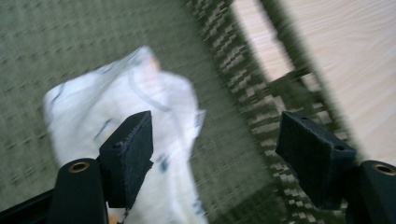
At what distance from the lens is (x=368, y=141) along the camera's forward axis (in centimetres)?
31.0

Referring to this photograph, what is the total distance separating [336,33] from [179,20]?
284 millimetres

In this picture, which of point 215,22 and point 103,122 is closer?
point 103,122

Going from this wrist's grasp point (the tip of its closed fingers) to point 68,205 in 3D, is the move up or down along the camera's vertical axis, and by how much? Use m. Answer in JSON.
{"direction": "down", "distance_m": 0.017}

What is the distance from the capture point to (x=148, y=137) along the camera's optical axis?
3.73 inches

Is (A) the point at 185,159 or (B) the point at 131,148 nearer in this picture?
(B) the point at 131,148

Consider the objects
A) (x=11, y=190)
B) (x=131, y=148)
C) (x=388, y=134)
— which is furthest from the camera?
(x=388, y=134)

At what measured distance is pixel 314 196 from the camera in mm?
74

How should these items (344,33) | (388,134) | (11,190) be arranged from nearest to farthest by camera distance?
(11,190), (388,134), (344,33)

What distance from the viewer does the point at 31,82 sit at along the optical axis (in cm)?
17.8

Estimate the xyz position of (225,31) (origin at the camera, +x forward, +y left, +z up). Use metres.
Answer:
(0.204, -0.029, 0.082)

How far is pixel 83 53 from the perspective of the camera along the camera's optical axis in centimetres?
19.8

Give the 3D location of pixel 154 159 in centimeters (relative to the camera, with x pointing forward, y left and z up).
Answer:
(15.5, 3.3, -3.6)

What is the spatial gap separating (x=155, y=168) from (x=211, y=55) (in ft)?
0.487

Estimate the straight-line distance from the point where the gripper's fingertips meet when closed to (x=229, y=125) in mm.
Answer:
121

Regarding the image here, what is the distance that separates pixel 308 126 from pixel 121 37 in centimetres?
20.2

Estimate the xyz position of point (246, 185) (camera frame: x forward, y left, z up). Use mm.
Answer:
(220, -55, -81)

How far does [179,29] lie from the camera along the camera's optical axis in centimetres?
23.9

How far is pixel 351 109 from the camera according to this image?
1.030 feet

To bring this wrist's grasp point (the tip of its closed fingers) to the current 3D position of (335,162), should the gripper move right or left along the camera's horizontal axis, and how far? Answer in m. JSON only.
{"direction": "right", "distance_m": 0.035}

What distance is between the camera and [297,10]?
327mm

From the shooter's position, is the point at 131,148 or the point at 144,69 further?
the point at 144,69

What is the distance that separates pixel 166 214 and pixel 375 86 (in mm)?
406

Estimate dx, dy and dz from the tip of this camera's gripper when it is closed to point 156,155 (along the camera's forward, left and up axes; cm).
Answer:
(4.4, 4.2, -2.7)

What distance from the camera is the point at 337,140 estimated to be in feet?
0.233

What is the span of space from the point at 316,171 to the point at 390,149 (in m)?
0.365

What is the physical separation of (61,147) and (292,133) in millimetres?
171
